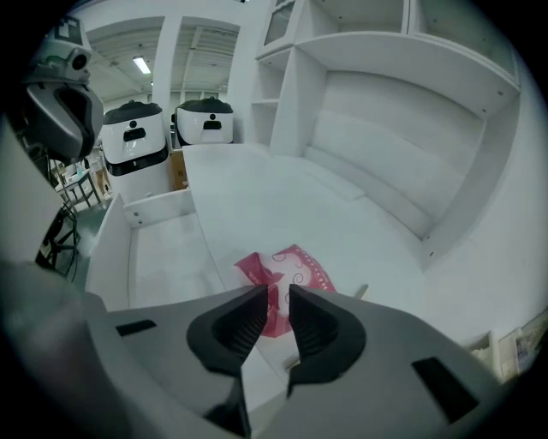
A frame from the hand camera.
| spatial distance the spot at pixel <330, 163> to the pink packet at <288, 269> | 60.4 centimetres. |
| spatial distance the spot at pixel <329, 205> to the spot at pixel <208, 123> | 123.8 centimetres. |
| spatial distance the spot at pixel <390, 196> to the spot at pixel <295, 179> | 38.4 centimetres. |
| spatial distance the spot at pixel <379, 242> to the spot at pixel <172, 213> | 57.4 centimetres. |
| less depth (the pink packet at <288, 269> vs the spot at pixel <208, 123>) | The pink packet at <288, 269>. |
